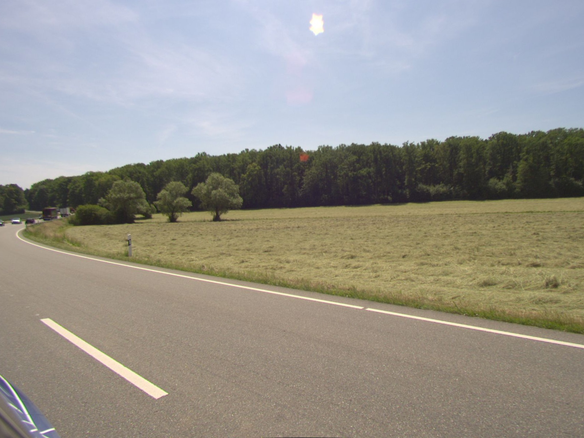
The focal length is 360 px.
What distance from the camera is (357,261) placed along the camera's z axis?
19272 mm

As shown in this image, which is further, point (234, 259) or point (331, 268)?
point (234, 259)

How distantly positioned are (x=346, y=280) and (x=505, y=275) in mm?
5863

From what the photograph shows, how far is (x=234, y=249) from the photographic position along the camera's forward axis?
1193 inches

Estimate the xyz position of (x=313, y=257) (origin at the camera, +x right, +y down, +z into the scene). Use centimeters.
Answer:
(132, 221, 2180)

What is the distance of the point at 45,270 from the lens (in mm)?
12650

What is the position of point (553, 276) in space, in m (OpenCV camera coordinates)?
(8.32, 1.77, 11.23)

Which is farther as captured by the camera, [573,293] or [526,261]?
[526,261]

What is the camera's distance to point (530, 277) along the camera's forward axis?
1260 cm

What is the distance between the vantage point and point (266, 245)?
3370cm

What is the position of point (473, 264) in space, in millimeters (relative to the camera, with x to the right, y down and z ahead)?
(8064, 1943, 15877)

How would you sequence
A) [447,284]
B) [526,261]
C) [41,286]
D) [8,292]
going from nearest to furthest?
[8,292], [41,286], [447,284], [526,261]

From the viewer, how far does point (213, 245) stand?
3657 centimetres

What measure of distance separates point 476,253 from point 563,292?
28.1 ft

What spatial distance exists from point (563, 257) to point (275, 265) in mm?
13767

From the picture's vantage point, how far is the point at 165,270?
1222 centimetres

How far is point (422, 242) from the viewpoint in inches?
1012

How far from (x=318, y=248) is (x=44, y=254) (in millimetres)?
16932

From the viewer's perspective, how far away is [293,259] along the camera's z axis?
2144 cm

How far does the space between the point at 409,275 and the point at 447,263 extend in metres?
3.00

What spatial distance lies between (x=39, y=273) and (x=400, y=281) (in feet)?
40.0

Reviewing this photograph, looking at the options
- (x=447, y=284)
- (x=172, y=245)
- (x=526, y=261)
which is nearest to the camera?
(x=447, y=284)
